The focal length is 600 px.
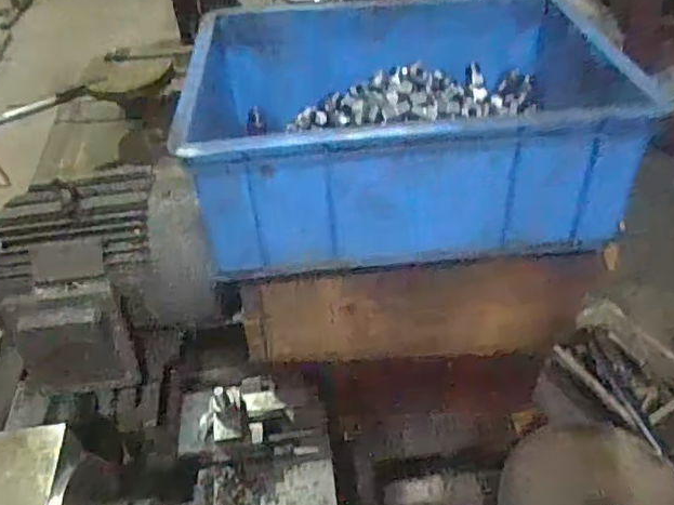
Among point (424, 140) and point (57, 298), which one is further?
point (57, 298)

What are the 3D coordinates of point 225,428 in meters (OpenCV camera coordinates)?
(-0.102, 0.162, 0.554)

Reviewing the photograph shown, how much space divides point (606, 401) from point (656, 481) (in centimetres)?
19.5

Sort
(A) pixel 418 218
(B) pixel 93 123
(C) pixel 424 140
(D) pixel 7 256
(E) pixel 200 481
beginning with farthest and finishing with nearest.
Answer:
1. (B) pixel 93 123
2. (D) pixel 7 256
3. (E) pixel 200 481
4. (A) pixel 418 218
5. (C) pixel 424 140

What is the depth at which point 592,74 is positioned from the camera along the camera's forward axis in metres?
0.593

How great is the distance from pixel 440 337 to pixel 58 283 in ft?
1.452

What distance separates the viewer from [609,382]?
80.8 centimetres

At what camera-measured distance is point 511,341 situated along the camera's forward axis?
2.190 ft

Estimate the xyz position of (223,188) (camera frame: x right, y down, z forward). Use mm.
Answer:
(-93, -52, 499)

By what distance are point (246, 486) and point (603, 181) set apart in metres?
0.423

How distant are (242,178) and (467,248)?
0.720 feet

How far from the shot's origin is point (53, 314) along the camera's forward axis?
673mm

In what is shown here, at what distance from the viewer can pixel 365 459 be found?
786mm

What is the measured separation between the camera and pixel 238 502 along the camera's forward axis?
555 millimetres

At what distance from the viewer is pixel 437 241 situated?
56.4 centimetres

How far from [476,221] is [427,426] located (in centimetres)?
37.6

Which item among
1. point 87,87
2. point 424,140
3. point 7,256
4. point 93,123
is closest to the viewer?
point 424,140

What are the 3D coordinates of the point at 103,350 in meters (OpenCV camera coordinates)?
(-0.264, 0.112, 0.684)

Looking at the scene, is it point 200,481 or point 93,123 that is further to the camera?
point 93,123

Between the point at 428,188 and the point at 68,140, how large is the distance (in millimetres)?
1176

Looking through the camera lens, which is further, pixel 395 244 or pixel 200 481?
pixel 200 481

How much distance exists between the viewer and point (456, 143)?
19.57 inches

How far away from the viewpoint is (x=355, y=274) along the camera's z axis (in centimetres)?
59.0
